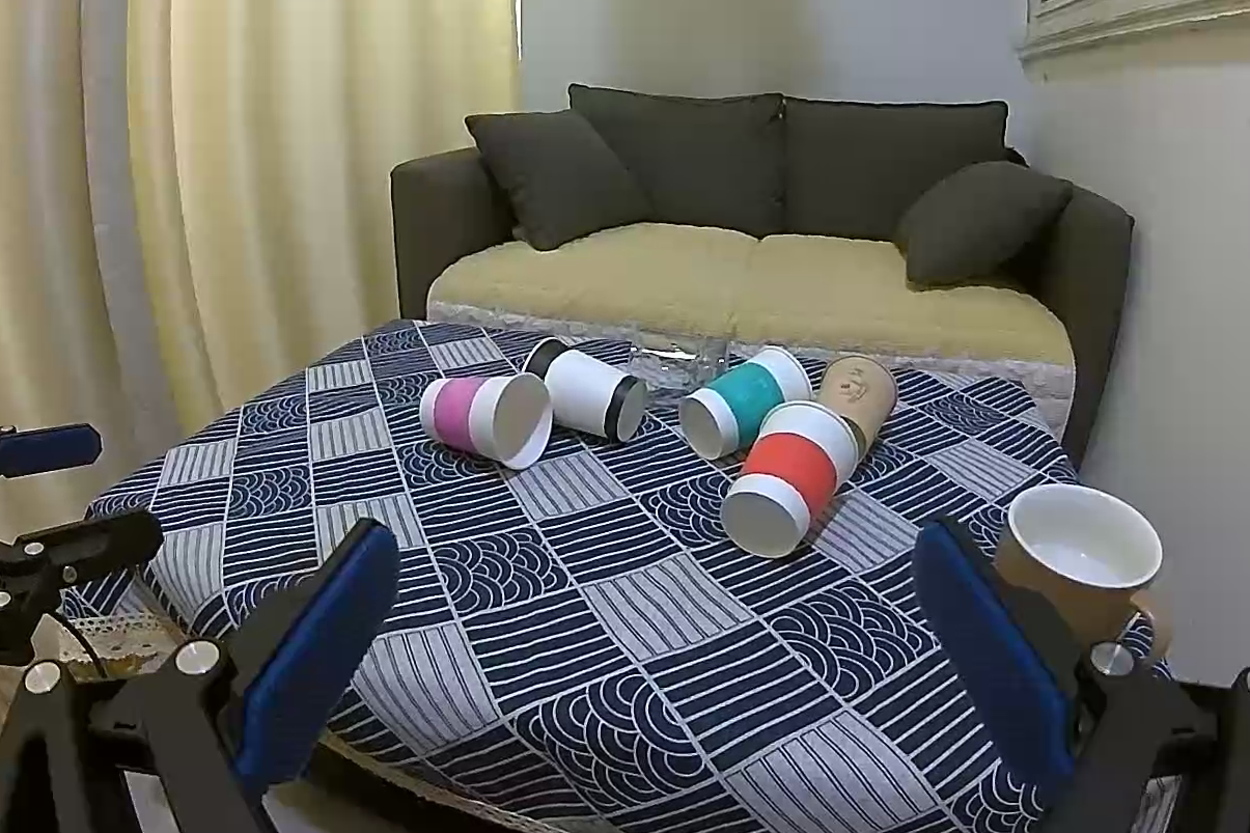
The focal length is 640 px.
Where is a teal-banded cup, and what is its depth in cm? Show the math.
Pixel: (742, 400)
Edges: (687, 440), (802, 369)
Apparent size = sqrt((802 - 687)**2 + (440 - 369)**2) = 135 px
Actual size ~ 10.8 cm
Depth = focal length * actual size / apparent size = 640 * 10.8 / 135 = 51.2 cm
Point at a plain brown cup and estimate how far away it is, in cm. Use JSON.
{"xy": [857, 390], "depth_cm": 48.0}
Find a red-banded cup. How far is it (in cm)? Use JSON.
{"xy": [784, 474], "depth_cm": 37.5}
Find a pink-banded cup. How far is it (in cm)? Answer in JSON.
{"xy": [485, 416], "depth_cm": 45.6}
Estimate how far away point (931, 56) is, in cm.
135.6
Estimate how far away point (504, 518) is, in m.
0.42
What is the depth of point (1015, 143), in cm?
134.7
